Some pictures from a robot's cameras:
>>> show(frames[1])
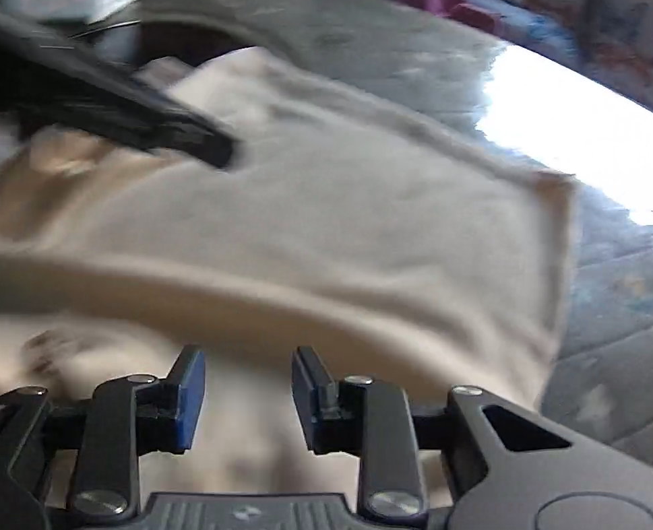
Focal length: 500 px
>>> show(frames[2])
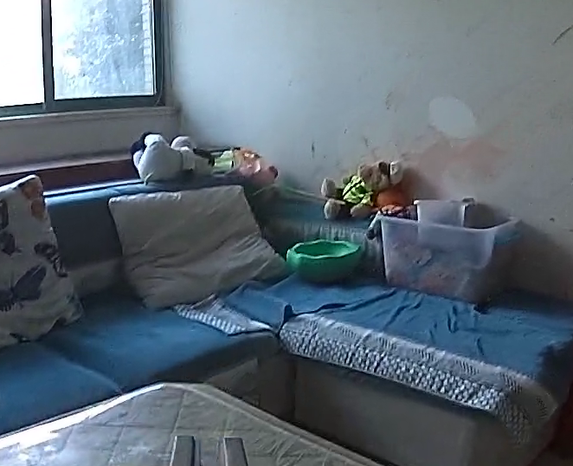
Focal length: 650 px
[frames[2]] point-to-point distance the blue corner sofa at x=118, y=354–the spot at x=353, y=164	134 centimetres
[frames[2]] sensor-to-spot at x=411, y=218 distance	223 centimetres
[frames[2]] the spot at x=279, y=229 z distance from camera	267 centimetres
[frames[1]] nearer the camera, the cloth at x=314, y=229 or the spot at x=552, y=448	The spot at x=552, y=448
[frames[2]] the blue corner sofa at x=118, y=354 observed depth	169 centimetres
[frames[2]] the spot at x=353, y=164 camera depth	263 centimetres
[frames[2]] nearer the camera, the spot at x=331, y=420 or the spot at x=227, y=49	The spot at x=331, y=420
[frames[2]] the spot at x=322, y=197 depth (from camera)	262 centimetres
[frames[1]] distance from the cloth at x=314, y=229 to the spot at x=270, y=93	14 centimetres
